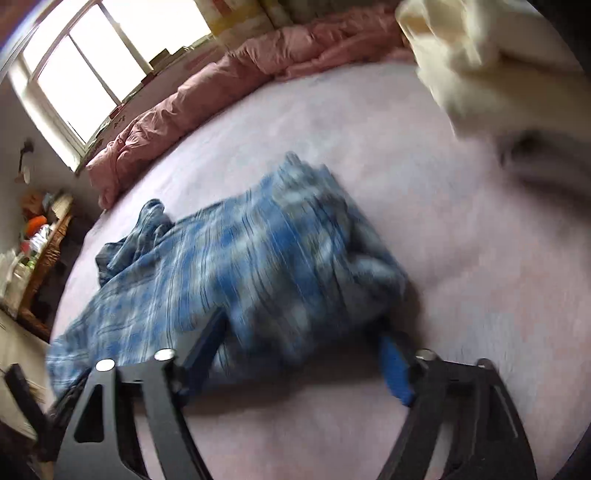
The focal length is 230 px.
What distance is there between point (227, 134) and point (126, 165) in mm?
614

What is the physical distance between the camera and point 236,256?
128 millimetres

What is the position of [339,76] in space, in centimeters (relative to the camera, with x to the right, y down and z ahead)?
(10.0, -38.6, 39.0)

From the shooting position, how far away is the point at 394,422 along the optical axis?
0.073 meters

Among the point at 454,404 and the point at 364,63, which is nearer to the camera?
the point at 454,404

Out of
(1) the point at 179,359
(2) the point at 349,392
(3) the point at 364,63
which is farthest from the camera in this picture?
(3) the point at 364,63

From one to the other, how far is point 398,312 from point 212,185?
282mm

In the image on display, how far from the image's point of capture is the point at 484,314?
0.078 meters

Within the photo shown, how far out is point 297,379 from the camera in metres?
0.106

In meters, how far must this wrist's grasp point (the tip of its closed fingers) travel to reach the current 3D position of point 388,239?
0.070

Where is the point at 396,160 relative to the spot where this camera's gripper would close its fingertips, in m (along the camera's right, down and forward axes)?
(0.086, -0.113, 0.041)

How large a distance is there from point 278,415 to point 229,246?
0.347 feet

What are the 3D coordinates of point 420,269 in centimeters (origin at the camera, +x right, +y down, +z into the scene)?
(6.8, 1.1, 11.0)

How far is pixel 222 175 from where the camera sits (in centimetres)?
30.4

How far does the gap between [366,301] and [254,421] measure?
0.091 metres

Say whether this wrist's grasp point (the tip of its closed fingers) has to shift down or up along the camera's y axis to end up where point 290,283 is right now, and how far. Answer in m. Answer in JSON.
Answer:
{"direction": "up", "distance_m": 0.021}

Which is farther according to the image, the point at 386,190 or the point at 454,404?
the point at 386,190

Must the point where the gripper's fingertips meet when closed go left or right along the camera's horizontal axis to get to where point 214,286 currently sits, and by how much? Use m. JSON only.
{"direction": "left", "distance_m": 0.046}

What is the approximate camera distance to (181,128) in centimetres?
69.6

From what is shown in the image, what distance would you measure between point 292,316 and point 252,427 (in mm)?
73

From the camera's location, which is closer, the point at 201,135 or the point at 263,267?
the point at 263,267

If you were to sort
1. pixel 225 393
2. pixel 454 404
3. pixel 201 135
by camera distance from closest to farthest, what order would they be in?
1. pixel 454 404
2. pixel 225 393
3. pixel 201 135

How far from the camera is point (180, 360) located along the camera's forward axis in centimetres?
6.7

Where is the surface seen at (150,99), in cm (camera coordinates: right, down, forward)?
(-75.0, -77.8, 80.8)

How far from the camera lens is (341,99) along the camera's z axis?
0.988 feet

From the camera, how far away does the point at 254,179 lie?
0.252m

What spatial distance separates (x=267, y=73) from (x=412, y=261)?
812 mm
